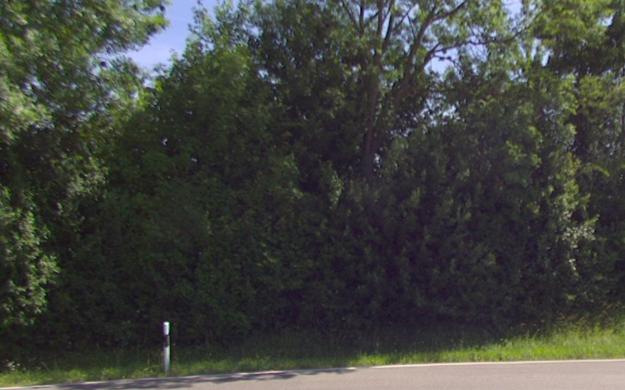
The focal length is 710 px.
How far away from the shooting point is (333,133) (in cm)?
1915

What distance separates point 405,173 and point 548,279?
16.2 feet

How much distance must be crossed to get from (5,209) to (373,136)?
873cm

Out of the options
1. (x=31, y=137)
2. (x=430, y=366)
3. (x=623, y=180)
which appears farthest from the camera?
(x=623, y=180)

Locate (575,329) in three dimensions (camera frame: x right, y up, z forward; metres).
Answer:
(6.88, -3.39, 17.77)

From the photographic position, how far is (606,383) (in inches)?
423

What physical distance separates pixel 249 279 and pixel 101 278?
335cm

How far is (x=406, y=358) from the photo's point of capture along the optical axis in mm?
15050

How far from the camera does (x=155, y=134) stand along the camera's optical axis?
18.9m

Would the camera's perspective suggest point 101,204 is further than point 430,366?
Yes

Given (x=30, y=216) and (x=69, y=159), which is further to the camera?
(x=69, y=159)

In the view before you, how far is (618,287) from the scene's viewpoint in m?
18.9

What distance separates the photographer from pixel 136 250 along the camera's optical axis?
18054 mm

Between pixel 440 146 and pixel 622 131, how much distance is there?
9027mm

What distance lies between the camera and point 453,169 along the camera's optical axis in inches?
701

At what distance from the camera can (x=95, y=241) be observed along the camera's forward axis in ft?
56.7

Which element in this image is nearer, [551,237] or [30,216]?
[30,216]

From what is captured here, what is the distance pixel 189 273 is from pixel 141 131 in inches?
139

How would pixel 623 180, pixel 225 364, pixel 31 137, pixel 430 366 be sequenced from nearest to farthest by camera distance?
pixel 430 366 < pixel 225 364 < pixel 31 137 < pixel 623 180

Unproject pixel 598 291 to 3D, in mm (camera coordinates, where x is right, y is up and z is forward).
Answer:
(7679, -2472, 18225)

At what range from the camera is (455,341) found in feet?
58.1

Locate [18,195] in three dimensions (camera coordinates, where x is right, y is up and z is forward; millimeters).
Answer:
(-6060, -70, 16330)

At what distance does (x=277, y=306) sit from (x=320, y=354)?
159 cm
